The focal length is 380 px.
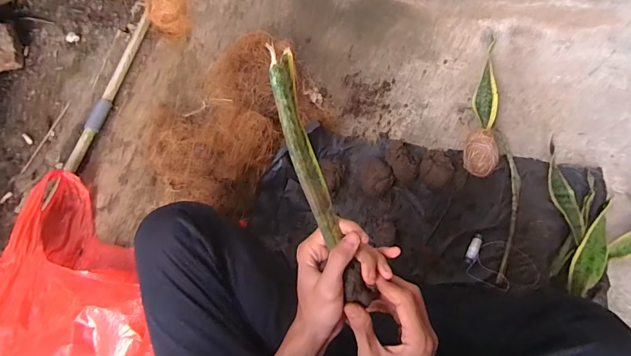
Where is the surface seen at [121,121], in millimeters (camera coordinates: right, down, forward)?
(-429, -124, 846)

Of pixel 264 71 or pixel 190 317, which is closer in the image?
pixel 190 317

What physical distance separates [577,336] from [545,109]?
0.500 meters

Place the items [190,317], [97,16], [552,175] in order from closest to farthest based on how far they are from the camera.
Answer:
[190,317] < [552,175] < [97,16]

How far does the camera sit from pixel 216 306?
517mm

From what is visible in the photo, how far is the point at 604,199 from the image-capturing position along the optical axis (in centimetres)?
72.8

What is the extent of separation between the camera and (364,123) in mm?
820

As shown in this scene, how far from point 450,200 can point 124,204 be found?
649 millimetres

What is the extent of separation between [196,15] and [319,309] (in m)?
0.842

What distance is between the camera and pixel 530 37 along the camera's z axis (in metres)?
0.879

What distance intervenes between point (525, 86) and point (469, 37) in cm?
16.8

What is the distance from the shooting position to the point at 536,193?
2.456 feet

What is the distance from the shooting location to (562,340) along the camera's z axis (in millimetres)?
492

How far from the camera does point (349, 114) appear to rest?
0.827 m

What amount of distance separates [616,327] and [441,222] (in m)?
0.301

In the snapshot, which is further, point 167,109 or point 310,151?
point 167,109

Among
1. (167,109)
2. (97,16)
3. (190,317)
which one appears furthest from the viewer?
(97,16)

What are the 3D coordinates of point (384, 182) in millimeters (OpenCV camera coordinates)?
(134, 8, 742)

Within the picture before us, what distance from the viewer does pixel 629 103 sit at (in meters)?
0.819

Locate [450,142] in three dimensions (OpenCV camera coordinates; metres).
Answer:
(0.279, -0.074, 0.793)

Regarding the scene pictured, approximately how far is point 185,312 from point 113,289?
233 mm

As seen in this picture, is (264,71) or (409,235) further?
(264,71)

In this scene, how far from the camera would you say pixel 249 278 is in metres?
0.547
